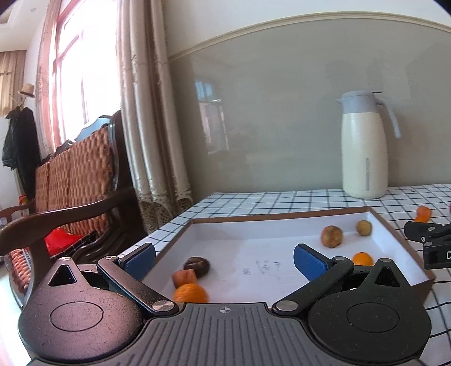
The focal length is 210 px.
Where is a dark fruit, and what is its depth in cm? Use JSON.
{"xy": [197, 265], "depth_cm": 28.9}
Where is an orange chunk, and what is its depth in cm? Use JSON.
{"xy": [184, 277], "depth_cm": 25.3}
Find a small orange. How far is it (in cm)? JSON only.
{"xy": [362, 258], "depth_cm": 21.6}
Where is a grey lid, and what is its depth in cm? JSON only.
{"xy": [359, 102], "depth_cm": 40.9}
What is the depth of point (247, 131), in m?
0.67
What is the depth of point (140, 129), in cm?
65.7
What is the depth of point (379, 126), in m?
0.41
